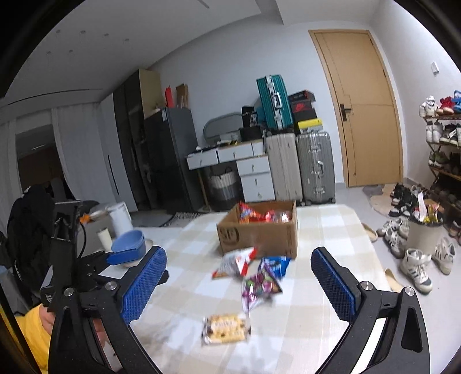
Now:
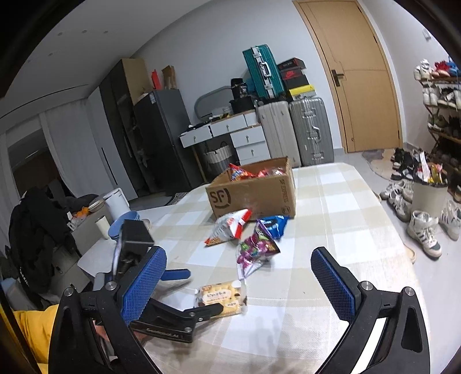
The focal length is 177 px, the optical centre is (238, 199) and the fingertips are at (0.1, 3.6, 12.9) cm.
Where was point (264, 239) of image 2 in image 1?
[269, 280]
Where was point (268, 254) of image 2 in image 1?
[272, 293]
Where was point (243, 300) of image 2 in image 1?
[248, 330]
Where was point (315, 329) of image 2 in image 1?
[308, 357]
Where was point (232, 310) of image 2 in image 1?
[238, 338]
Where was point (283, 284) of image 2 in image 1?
[283, 318]
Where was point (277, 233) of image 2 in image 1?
[279, 273]
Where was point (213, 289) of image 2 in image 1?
[221, 318]
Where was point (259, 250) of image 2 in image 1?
[264, 289]
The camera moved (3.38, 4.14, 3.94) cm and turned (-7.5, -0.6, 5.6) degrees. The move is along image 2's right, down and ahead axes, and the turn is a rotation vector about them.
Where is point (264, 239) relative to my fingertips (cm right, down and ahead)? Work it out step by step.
Match in image 1: (269, 280)
Lens distortion: too large to triangulate
Depth by eye ≈ 31.3 cm
Right of the camera ≈ 4.7 cm
Down from the camera ≈ 7.2 cm
From the fingertips = (right, down, depth) - fingertips = (4.7, 7.2, 31.3) - (0.1, 3.6, 12.9) = (4.6, 3.6, 18.4) cm
Between the fingers? no
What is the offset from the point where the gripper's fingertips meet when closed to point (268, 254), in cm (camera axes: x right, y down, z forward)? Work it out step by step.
Match in image 1: (272, 293)
Lens distortion: too large to triangulate
Depth by eye ≈ 29.0 cm
Right of the camera ≈ 5.2 cm
Down from the camera ≈ 9.3 cm
From the fingertips = (right, down, depth) - fingertips = (5.2, 9.3, 29.0) - (0.1, 3.6, 12.9) = (5.1, 5.7, 16.1) cm
Between the fingers? no
